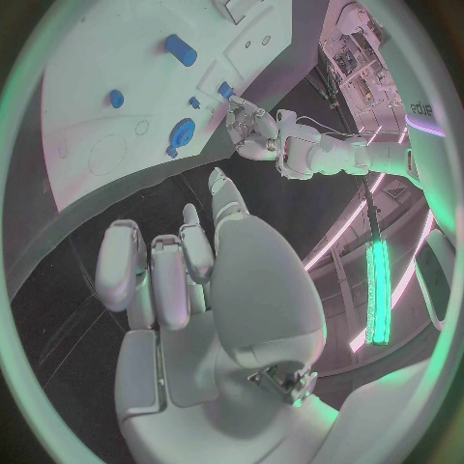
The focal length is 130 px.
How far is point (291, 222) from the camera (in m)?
1.123
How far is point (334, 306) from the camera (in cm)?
204.4
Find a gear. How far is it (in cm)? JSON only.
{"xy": [182, 130], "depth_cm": 22.4}
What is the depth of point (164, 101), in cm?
14.6
